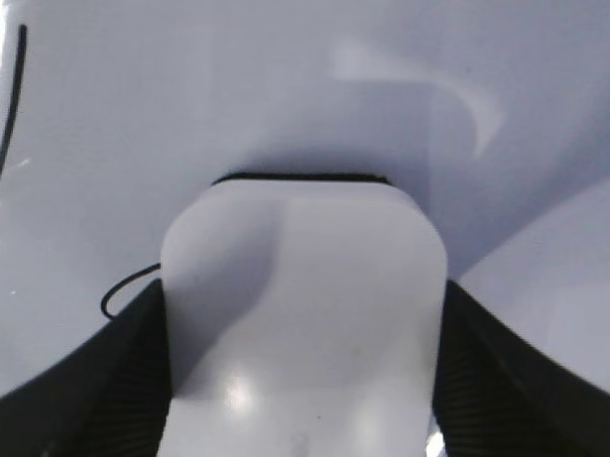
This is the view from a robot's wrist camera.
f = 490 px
pixel [351, 133] further than 80 millimeters from cam
Yes or no?
Answer: yes
Looking at this photo, what's the depth of pixel [340, 268]?
Answer: 104 millimeters
Estimate the distance between the camera and pixel [131, 124].
Answer: 131 millimeters
Of the two, pixel [450, 430] and the curved stroke @ [120, 284], which one is farther back?
Answer: the curved stroke @ [120, 284]
how far apart pixel [450, 346] and the curved stroke @ [120, 284]
Answer: 105 millimeters
